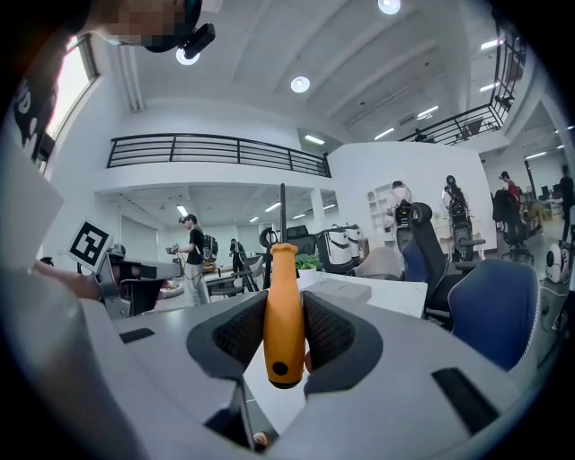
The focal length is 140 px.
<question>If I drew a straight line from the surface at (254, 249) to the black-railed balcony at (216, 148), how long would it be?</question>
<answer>5.43 m</answer>
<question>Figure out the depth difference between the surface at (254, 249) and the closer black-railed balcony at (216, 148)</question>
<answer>4.55 m</answer>
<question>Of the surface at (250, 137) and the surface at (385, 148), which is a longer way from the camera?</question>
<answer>The surface at (250, 137)</answer>
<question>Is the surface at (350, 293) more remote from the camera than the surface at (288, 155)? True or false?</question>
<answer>False</answer>
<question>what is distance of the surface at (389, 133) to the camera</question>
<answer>4.85 m</answer>
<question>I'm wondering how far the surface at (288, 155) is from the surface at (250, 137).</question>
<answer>1.21 m</answer>
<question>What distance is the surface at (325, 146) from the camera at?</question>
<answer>5.75 m</answer>
